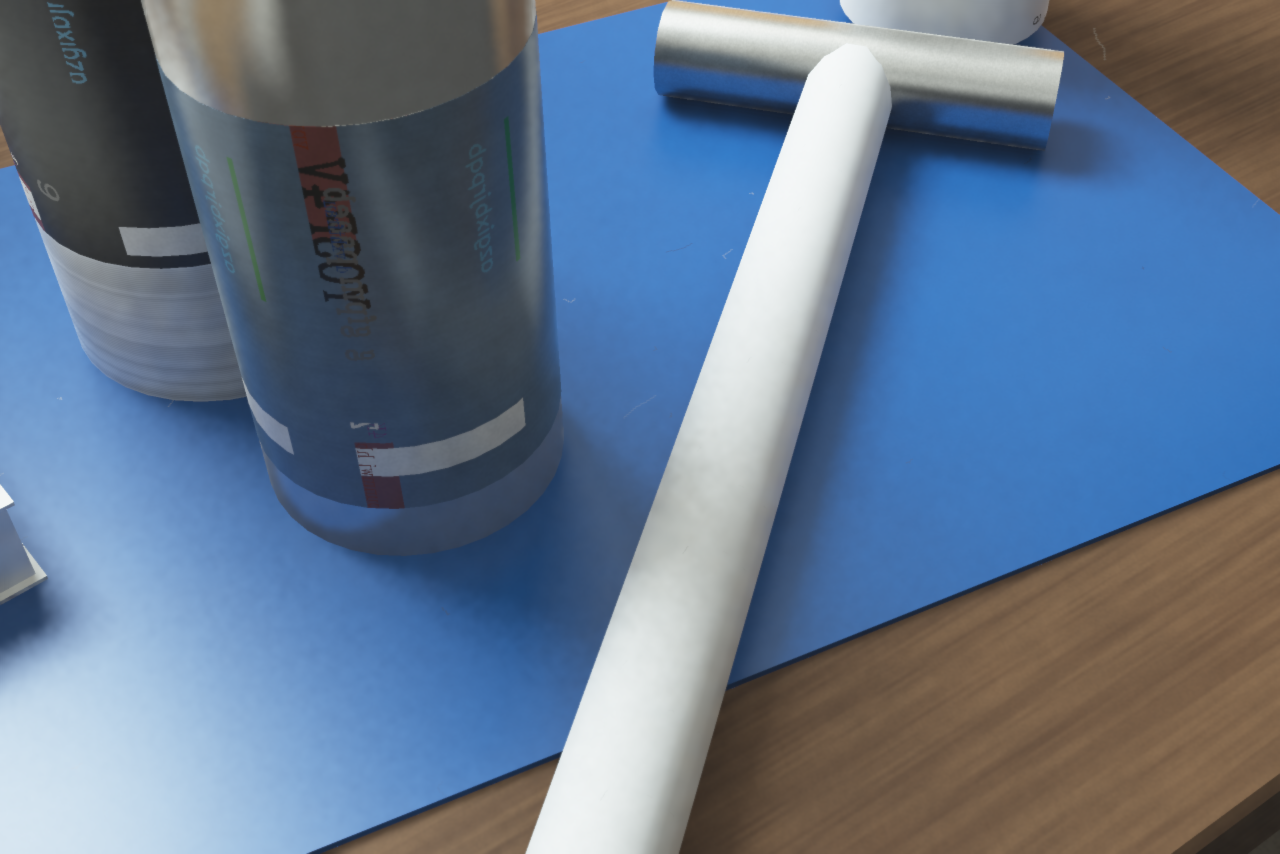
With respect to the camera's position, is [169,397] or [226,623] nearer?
[226,623]

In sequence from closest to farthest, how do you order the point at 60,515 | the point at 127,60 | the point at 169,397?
the point at 127,60
the point at 60,515
the point at 169,397

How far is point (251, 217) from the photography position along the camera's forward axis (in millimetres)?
264

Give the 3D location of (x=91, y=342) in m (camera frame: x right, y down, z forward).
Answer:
(-0.128, -0.020, 0.357)

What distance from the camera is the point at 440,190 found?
26.1 centimetres

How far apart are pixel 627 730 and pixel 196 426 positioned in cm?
14.4

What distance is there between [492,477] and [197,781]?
0.082 m

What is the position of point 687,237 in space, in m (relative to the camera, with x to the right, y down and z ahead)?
(0.012, -0.049, 0.398)

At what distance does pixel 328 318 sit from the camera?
276 millimetres

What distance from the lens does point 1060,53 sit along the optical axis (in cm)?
41.0

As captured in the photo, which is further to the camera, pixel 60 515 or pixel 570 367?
pixel 570 367

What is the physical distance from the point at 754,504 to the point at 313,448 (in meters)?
0.089

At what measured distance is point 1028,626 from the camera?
310 millimetres

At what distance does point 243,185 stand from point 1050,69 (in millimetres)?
236

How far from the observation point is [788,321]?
0.337 meters

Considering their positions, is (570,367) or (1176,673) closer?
(1176,673)

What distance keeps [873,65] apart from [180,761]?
0.827ft

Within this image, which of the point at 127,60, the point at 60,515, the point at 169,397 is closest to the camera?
the point at 127,60

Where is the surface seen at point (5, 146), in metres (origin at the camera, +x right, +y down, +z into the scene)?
(-0.180, -0.080, 0.433)

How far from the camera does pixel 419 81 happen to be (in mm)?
245

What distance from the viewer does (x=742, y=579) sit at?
292 millimetres

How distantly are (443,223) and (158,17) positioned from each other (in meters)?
0.057

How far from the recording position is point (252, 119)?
0.248 metres
